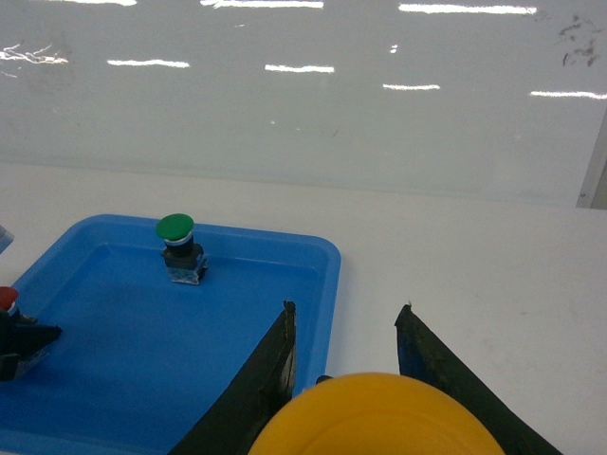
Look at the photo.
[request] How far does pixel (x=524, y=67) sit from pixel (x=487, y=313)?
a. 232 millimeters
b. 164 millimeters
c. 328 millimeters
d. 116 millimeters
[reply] c. 328 millimeters
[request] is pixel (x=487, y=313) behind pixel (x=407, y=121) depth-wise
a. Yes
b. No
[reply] b. No
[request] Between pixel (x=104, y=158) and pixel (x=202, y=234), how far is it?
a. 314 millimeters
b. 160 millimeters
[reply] a. 314 millimeters
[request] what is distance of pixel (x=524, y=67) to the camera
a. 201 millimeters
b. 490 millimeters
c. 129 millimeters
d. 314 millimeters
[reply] b. 490 millimeters
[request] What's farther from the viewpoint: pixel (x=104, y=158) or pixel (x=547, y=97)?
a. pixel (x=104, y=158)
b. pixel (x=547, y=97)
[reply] a. pixel (x=104, y=158)
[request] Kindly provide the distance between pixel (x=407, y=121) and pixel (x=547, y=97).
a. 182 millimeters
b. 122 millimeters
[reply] a. 182 millimeters
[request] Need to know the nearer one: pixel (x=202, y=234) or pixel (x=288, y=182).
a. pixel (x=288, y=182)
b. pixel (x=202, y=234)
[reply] b. pixel (x=202, y=234)
